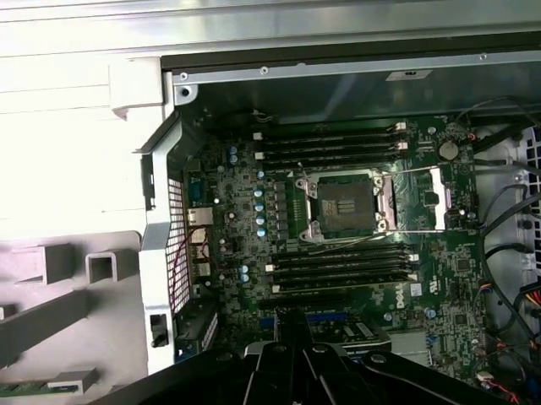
depth reading for the point at x=382, y=157 - 35.3 centimeters
depth of the point at x=250, y=179 - 35.4 centimeters
nearer of the point at x=385, y=29 and the point at x=281, y=377 - the point at x=281, y=377
the point at x=350, y=187 distance from viewpoint - 35.3 centimeters
